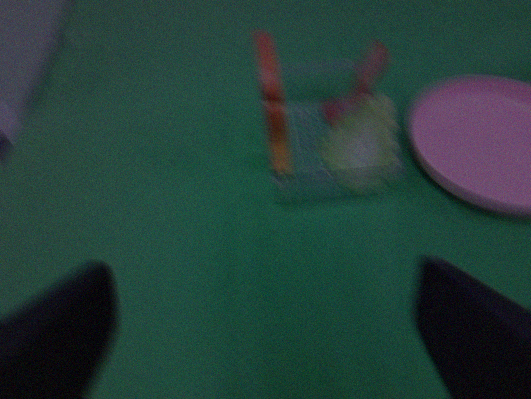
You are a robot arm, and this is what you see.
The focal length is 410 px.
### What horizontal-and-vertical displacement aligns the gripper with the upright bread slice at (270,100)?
right by 1.0 cm, then up by 0.5 cm

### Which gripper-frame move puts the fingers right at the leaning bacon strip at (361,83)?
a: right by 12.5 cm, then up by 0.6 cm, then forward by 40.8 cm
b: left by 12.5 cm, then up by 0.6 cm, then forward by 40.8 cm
a

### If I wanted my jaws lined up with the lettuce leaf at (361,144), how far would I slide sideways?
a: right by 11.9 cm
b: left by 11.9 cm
a

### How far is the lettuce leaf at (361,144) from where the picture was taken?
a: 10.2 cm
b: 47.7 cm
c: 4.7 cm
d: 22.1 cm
b

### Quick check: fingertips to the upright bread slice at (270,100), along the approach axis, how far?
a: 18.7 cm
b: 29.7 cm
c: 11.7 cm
b

